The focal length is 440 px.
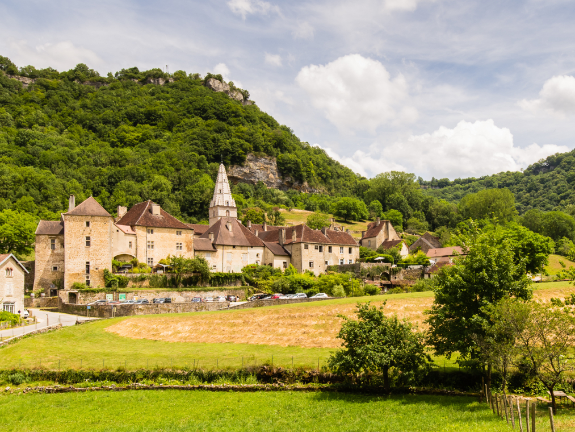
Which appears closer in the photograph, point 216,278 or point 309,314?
point 309,314

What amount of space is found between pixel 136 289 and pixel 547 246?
6389 cm

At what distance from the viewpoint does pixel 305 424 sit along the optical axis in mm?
18638

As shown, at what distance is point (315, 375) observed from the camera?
26354 millimetres

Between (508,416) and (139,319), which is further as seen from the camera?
(139,319)

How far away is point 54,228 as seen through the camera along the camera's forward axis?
6742cm

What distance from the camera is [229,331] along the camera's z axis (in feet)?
130

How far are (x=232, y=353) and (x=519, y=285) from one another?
20544 mm

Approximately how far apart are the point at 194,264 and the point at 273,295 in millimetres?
14001

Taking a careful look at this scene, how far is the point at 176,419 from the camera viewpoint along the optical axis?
20.6 metres

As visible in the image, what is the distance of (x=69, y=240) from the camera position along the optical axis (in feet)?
212

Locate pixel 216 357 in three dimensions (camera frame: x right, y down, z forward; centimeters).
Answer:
(-485, 1029, 3110)

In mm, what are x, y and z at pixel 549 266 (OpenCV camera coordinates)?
(44165, 8783, 68933)

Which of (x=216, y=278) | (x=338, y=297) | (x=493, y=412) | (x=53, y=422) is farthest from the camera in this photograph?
(x=216, y=278)

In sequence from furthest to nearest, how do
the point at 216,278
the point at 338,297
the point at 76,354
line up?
the point at 216,278
the point at 338,297
the point at 76,354

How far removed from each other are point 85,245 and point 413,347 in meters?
53.9

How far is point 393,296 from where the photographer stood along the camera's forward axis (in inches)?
1980

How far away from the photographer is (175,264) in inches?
2576

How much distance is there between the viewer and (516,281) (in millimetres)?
22708

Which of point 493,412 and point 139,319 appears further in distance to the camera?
point 139,319

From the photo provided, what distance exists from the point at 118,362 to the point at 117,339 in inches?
369

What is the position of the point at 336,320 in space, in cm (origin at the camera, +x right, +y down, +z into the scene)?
(460, 967, 3838)

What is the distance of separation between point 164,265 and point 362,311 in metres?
50.4
